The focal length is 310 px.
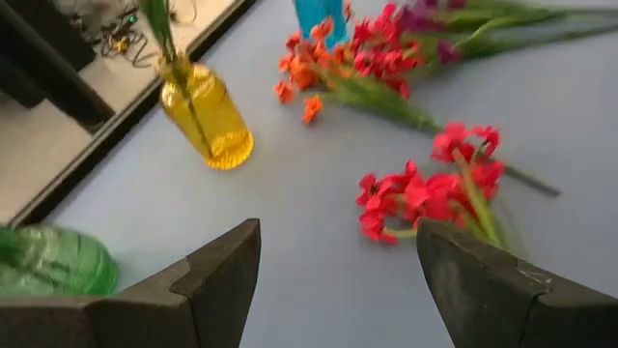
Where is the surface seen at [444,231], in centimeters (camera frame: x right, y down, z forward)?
(4.0, 1.6, 9.3)

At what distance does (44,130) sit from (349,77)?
2.328 metres

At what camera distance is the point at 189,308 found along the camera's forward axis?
58 mm

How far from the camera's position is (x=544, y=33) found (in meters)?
0.364

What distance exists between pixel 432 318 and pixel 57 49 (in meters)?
2.704

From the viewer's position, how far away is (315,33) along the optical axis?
1.154 ft

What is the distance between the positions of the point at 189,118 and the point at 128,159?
0.161 m

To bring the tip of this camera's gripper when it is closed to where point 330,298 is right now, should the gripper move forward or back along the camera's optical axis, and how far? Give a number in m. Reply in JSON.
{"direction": "forward", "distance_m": 0.148}

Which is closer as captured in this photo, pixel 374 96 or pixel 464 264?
pixel 464 264

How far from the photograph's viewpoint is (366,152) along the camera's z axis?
1.078ft

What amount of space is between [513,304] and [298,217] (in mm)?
249

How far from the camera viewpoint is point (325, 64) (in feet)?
1.191

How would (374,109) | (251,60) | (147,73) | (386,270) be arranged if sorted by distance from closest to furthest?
1. (386,270)
2. (374,109)
3. (251,60)
4. (147,73)

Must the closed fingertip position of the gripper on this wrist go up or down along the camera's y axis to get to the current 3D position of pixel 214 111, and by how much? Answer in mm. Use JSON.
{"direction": "up", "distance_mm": 82}

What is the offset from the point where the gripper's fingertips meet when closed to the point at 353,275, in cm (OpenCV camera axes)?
(2.5, 6.4, 15.4)

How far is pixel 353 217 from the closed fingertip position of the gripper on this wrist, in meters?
0.186

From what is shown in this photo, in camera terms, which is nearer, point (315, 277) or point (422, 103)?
point (315, 277)

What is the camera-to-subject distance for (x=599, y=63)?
329 mm

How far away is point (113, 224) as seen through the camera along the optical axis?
0.345 metres

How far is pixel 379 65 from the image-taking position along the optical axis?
1.099 feet

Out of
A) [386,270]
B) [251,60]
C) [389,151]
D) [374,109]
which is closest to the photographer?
[386,270]

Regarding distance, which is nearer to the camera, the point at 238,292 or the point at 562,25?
the point at 238,292

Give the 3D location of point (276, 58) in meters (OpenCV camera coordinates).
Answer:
(-0.050, -0.169, 0.446)

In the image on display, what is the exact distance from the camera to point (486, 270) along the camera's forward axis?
70 mm

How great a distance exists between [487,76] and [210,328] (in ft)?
1.265

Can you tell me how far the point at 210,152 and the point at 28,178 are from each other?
6.631ft

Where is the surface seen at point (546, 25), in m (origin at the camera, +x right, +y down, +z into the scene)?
(0.280, -0.181, 0.370)
